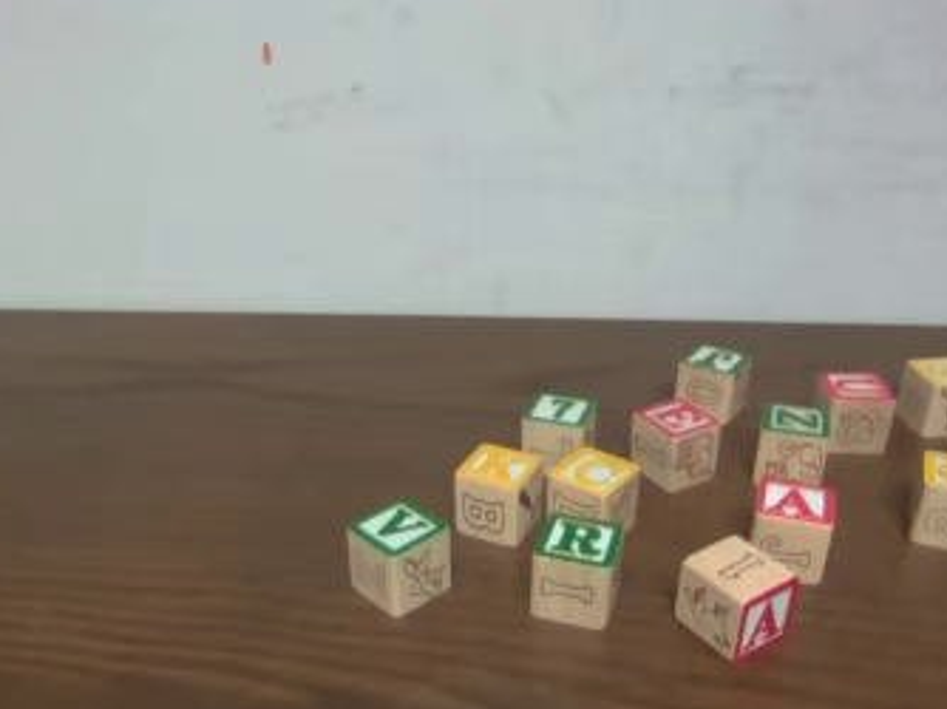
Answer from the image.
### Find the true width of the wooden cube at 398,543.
approx. 3.9 cm

